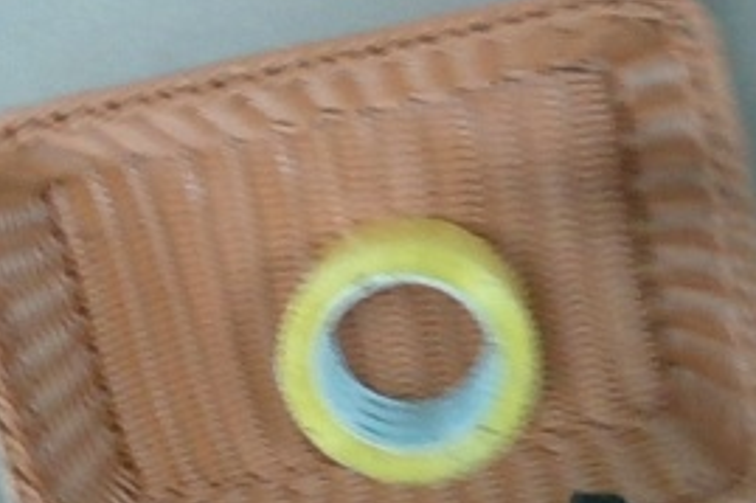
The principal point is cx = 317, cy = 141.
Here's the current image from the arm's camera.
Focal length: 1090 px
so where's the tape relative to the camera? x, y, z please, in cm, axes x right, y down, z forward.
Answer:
(-0.2, 11.5, 49.0)
